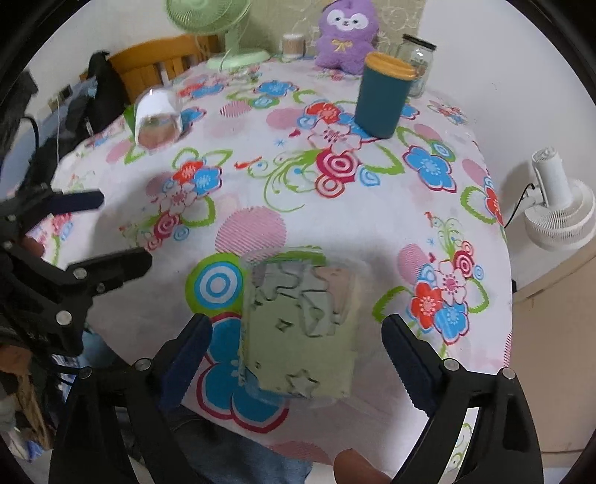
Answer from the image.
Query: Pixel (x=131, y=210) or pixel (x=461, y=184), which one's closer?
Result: pixel (x=131, y=210)
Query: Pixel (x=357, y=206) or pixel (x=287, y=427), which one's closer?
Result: pixel (x=287, y=427)
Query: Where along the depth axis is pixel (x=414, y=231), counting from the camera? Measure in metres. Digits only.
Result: 0.196
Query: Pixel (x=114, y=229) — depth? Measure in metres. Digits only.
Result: 0.189
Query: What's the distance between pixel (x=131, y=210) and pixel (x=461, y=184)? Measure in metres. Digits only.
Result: 0.402
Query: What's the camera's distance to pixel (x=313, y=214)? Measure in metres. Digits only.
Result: 0.200
